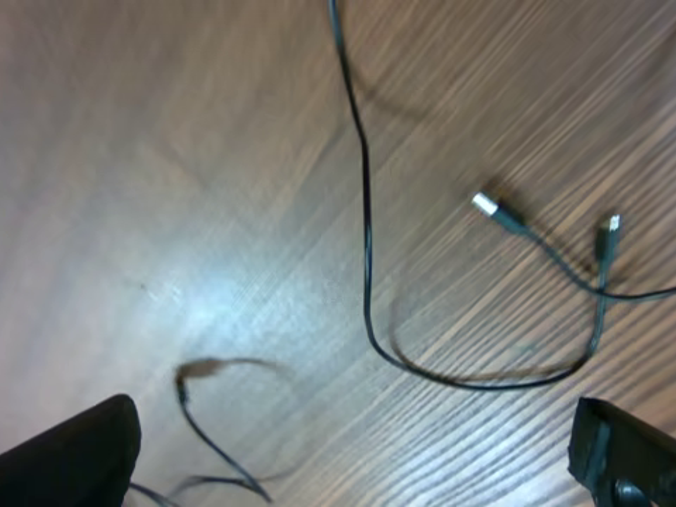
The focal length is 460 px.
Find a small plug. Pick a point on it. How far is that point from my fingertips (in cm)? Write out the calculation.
Where the fingertips would meet: at (360, 420), depth ≈ 9.5 cm
Small plug: at (496, 210), depth ≈ 23.6 cm
Ahead = object depth - fingertip depth = 23.6 - 9.5 = 14.1 cm
Right of the fingertips ≈ 7.0 cm
Down from the fingertips ≈ -5.7 cm
Straight-line distance = √(ahead² + right² + down²) = √(14.1² + 7.0² + (-5.7)²) = 16.7 cm
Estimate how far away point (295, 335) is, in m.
0.298
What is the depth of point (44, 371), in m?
0.379
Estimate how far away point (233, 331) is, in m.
0.311
